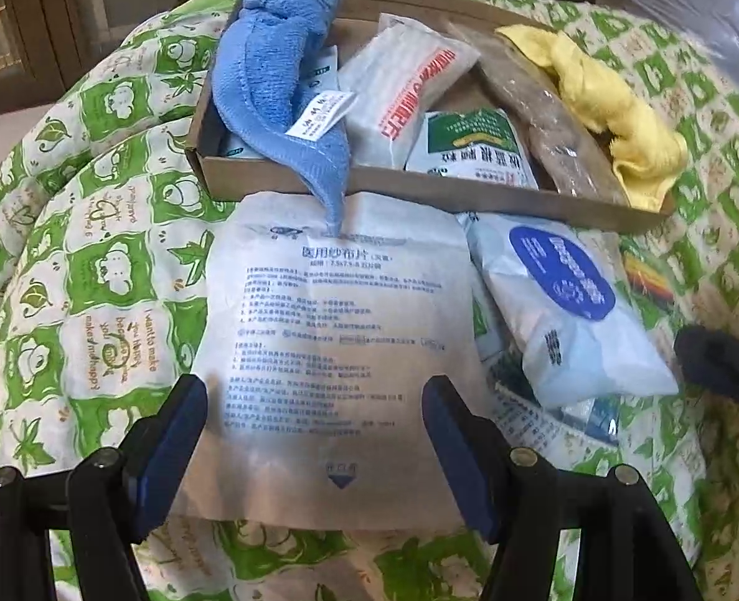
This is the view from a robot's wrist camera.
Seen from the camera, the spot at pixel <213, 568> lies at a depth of 10 cm.
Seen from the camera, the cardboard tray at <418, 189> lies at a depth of 17 cm.
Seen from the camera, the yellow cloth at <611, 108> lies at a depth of 21 cm.
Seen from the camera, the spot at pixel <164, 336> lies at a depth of 13 cm.
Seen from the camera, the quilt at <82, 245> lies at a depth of 14 cm.
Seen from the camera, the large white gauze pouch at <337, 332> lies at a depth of 13 cm.
